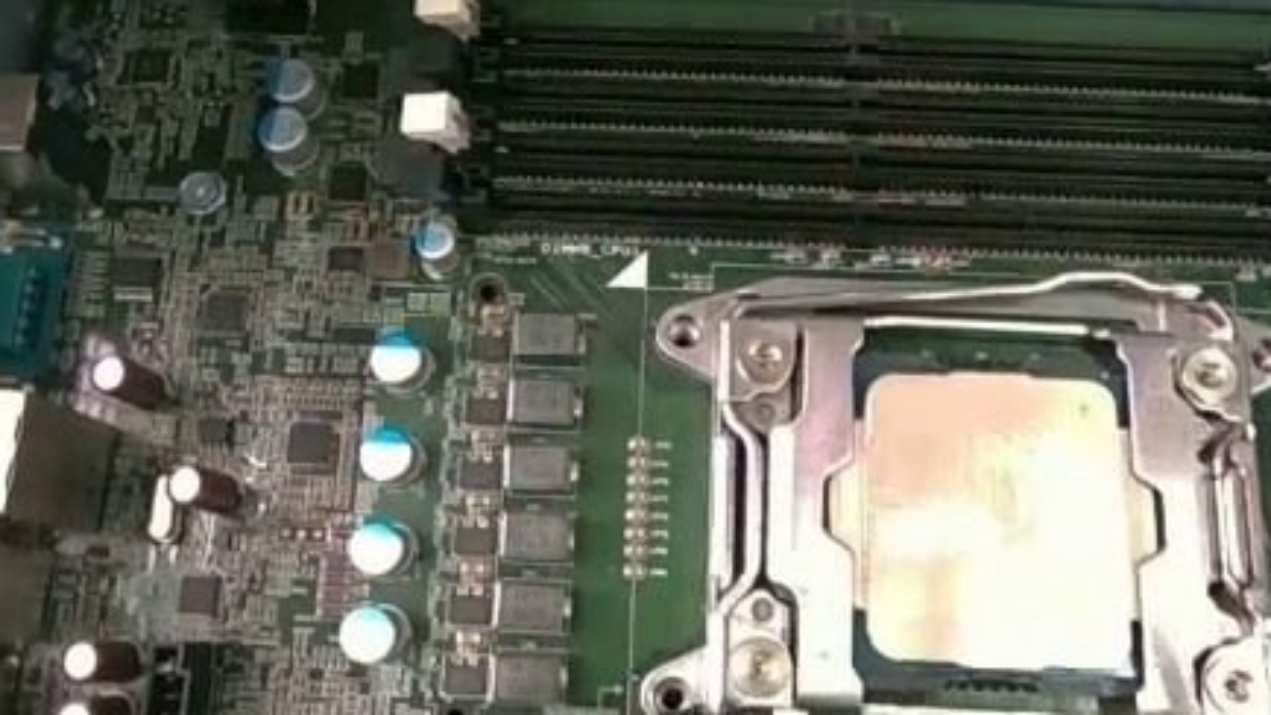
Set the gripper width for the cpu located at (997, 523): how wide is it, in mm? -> 44 mm
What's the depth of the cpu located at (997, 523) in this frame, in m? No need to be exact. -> 0.17 m
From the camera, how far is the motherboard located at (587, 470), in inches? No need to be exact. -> 7 in
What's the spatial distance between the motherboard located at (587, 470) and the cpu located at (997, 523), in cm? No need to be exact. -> 6 cm
